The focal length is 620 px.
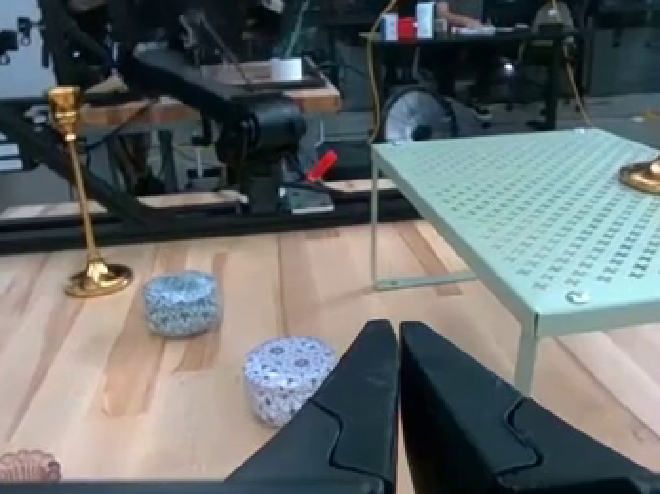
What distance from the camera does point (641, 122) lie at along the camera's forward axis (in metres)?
4.307

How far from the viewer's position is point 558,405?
16.25 inches

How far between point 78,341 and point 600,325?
1.396ft

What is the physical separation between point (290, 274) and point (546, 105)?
4399mm

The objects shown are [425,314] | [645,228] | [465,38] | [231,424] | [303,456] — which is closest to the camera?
[303,456]

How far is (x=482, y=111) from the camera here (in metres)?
4.600

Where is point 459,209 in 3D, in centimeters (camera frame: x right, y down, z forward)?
(8.0, -2.3, 38.3)

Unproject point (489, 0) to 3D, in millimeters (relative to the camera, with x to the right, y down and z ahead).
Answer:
(1128, -1735, 4328)

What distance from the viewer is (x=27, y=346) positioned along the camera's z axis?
1.717 ft

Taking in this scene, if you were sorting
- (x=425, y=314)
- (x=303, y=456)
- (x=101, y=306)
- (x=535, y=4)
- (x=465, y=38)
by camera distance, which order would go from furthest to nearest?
(x=535, y=4), (x=465, y=38), (x=101, y=306), (x=425, y=314), (x=303, y=456)

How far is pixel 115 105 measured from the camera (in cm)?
168.8

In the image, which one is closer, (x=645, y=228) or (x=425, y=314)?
(x=645, y=228)

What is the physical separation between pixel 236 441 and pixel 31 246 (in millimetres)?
451

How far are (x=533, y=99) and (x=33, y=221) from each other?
4430 mm

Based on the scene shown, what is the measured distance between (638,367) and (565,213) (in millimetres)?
163

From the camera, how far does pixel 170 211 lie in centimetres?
76.8

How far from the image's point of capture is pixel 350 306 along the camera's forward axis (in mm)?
561

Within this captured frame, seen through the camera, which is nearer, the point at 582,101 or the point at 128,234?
the point at 128,234

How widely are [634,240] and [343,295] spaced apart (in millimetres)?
304

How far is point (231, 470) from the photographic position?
37.3 cm

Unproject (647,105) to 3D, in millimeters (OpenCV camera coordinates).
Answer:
(2435, -1086, 4654)

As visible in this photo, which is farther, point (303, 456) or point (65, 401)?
point (65, 401)

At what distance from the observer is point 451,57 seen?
4330mm
